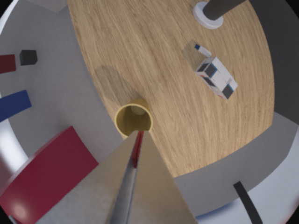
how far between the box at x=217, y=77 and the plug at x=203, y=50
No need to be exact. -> 86 millimeters
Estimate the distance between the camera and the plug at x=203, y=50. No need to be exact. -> 228 millimeters
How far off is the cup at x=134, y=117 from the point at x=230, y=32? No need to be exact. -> 389 millimeters
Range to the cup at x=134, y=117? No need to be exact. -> 275 millimeters
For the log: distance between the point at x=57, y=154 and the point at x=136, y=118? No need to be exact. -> 1125 millimeters
